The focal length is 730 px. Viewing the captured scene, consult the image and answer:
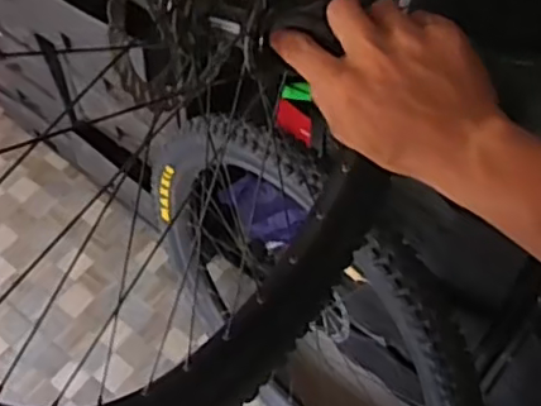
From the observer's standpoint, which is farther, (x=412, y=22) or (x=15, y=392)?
(x=15, y=392)

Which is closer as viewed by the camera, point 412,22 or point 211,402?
point 412,22

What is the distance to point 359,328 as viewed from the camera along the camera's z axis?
1.353 meters

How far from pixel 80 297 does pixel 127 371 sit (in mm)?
200

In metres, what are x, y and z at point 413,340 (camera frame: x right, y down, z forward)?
(0.184, 0.177, 0.945)

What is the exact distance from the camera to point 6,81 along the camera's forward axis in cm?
174.7

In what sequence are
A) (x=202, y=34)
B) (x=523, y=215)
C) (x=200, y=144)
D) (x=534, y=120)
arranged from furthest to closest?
(x=200, y=144)
(x=534, y=120)
(x=202, y=34)
(x=523, y=215)

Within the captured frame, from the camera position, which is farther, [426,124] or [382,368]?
[382,368]

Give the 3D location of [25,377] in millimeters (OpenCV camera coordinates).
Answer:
(-531, 379, 1569)

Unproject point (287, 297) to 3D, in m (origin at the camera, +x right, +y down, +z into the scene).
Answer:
(0.017, 0.094, 0.726)

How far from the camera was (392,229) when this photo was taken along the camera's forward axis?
96.7cm

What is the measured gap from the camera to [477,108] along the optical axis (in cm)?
44.3

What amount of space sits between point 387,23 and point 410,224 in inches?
21.04

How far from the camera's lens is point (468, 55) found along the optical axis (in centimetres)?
44.8

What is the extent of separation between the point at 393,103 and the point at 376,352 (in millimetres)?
993

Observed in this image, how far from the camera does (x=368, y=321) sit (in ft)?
4.378

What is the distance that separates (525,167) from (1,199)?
1622 millimetres

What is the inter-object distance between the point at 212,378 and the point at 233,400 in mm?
36

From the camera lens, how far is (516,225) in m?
0.436

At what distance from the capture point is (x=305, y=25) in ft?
1.566

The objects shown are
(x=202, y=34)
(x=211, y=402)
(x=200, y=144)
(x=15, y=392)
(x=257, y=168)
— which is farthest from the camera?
(x=15, y=392)

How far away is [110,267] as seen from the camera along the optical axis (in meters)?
1.698

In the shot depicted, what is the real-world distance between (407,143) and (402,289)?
19.88 inches
